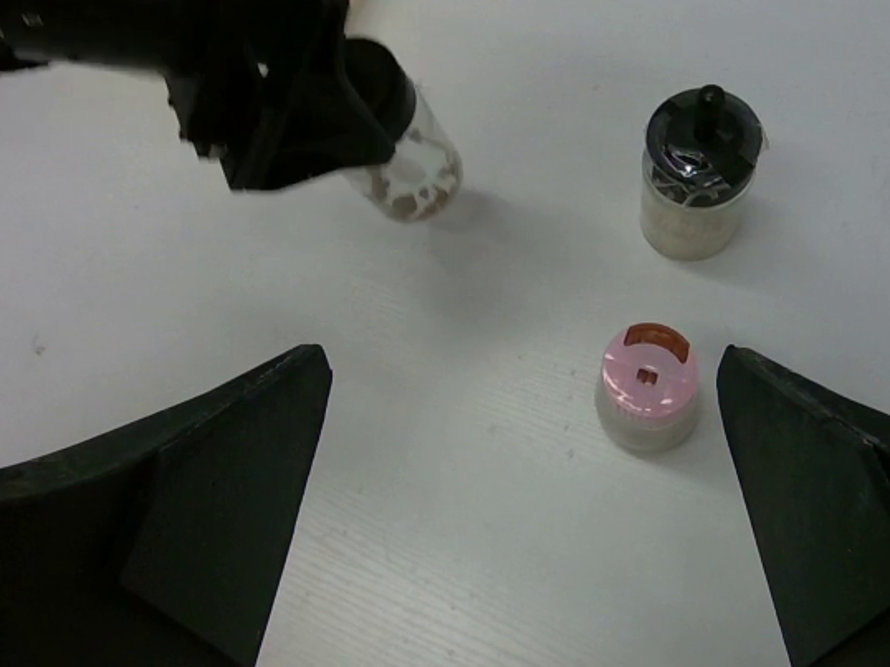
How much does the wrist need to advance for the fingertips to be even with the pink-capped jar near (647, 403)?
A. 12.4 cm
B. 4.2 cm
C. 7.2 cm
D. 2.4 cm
C. 7.2 cm

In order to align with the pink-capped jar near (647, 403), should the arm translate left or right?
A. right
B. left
A. right

